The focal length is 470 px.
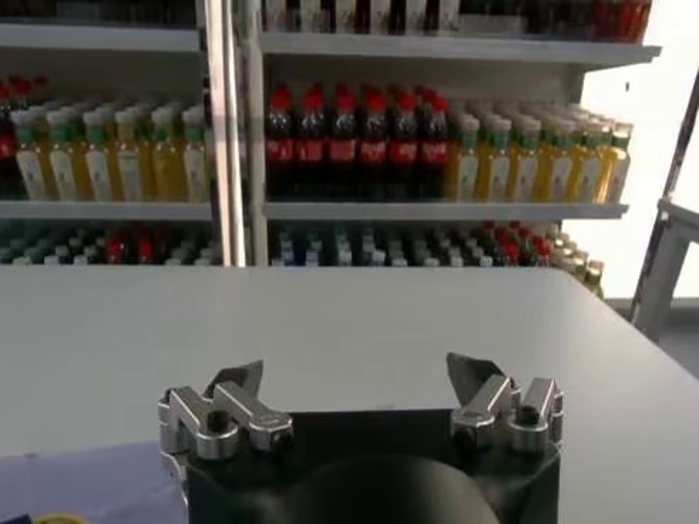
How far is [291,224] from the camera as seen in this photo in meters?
1.326

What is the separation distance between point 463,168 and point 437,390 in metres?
0.805

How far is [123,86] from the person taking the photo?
1294mm

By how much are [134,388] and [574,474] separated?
319 mm

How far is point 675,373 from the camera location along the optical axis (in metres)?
0.399

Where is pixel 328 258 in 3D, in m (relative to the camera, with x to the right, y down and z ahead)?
(-0.054, -0.009, 1.210)

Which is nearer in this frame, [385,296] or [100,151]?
[385,296]

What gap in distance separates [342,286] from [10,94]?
39.64 inches

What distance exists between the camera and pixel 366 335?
17.43 inches

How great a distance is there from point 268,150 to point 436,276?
60.3 cm

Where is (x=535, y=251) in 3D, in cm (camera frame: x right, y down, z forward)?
(46.5, -2.6, 117.7)

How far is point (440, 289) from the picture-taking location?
1.751 feet

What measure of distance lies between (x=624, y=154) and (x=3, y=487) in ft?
4.066

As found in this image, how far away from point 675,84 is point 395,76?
86.6 centimetres

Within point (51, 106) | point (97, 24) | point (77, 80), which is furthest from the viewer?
point (77, 80)

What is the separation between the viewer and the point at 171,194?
1.074m

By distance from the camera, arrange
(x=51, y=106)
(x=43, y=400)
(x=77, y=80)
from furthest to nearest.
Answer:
(x=77, y=80)
(x=51, y=106)
(x=43, y=400)

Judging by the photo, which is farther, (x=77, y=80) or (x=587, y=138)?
(x=77, y=80)

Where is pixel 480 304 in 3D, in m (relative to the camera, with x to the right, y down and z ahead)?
(0.141, 0.045, 0.507)

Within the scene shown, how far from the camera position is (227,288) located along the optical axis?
520 millimetres

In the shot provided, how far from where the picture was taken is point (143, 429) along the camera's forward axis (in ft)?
1.058

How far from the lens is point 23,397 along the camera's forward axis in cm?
34.6

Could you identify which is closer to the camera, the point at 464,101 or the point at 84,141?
the point at 84,141
